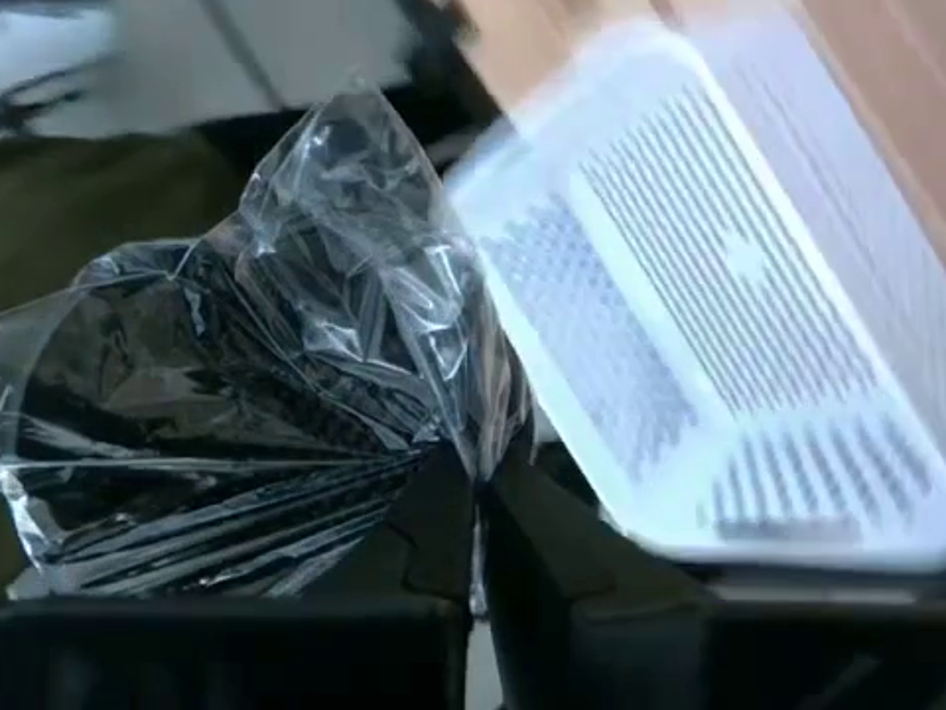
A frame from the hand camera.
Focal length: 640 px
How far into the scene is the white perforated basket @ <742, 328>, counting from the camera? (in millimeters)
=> 290 millimeters
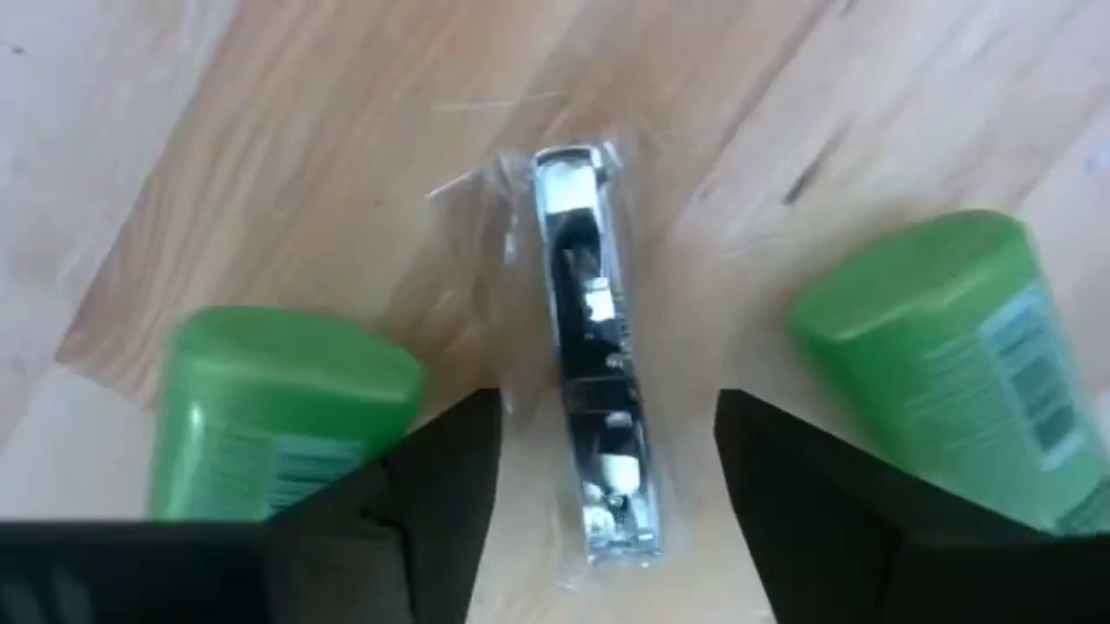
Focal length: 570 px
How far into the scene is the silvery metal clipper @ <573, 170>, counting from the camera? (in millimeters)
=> 93 millimeters
